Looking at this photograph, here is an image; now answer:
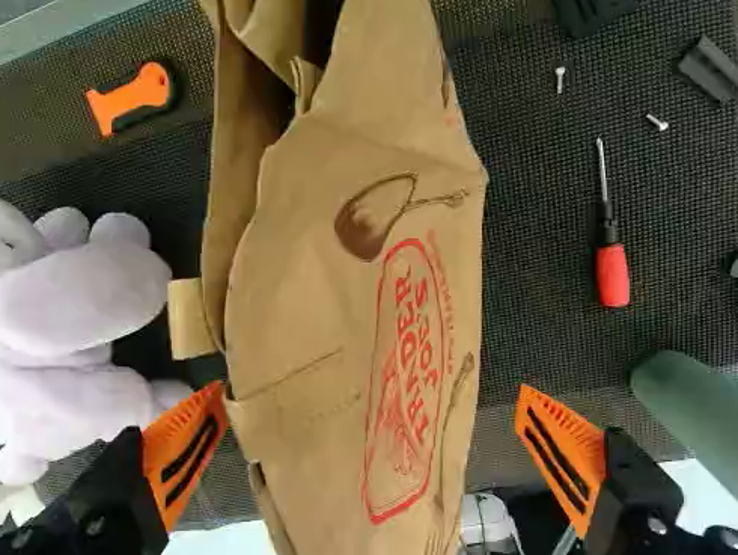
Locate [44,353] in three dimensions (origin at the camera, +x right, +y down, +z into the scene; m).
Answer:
(-0.256, 0.060, 0.277)

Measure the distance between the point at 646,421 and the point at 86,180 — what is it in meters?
0.71

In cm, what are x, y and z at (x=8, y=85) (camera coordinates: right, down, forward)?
(-39.8, -21.1, 41.2)

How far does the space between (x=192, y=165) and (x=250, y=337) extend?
0.37 m

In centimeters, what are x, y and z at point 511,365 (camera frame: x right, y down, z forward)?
(16.7, 10.5, 41.4)

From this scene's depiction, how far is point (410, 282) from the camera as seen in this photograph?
0.791ft

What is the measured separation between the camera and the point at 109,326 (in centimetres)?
31.4

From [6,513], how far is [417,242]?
3.339ft

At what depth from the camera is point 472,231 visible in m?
0.35

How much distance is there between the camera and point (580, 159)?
0.38 meters

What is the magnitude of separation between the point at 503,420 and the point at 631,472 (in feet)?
1.13

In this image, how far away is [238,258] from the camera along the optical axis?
91mm

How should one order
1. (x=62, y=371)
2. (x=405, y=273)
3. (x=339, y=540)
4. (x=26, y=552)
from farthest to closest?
(x=62, y=371) > (x=405, y=273) > (x=339, y=540) > (x=26, y=552)

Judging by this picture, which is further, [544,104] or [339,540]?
[544,104]

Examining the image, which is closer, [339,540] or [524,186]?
[339,540]

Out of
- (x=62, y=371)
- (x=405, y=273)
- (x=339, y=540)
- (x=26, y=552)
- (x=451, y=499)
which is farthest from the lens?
(x=62, y=371)

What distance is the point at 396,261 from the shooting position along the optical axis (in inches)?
8.29

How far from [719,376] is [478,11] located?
0.41 m

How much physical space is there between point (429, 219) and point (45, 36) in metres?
0.46

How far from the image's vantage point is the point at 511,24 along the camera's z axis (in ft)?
1.19

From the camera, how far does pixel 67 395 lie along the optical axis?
1.072 feet

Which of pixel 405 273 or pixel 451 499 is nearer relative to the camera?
pixel 405 273

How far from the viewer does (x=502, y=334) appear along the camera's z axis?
1.342 feet
